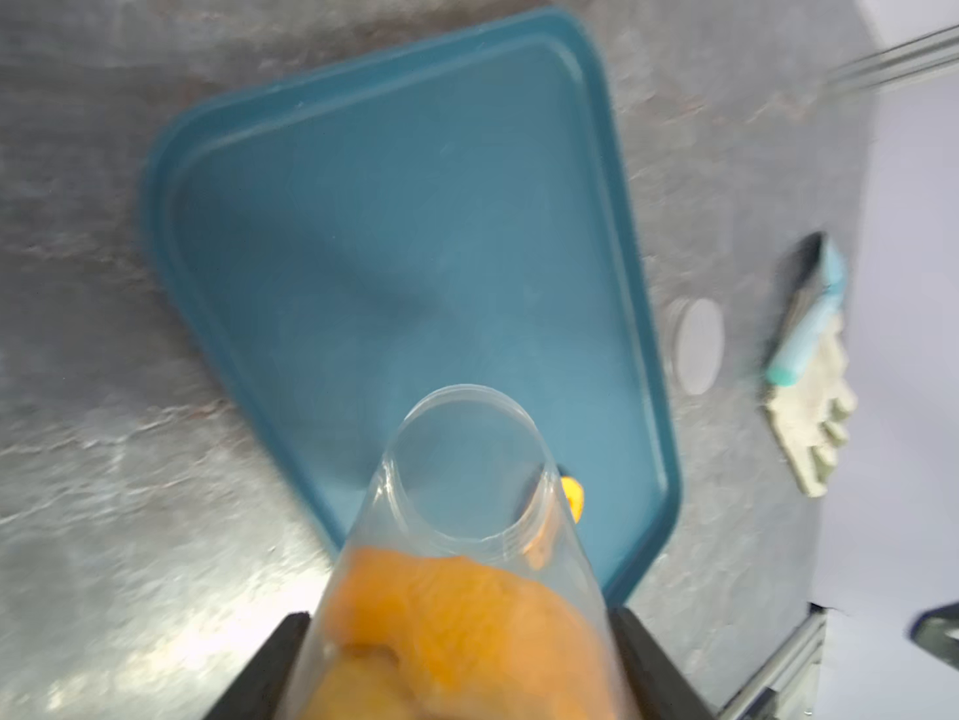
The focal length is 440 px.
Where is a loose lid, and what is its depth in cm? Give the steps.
Pixel: (700, 348)
Edge pixels: (695, 298), (695, 395)
Apparent span = 395 - 298 = 97 px
Physical span ≈ 6.9 cm
Depth = focal length * physical span / apparent span = 440 * 6.9 / 97 = 31.3 cm
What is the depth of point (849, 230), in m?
0.535
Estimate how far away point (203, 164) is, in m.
0.129
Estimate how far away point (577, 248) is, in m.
0.233
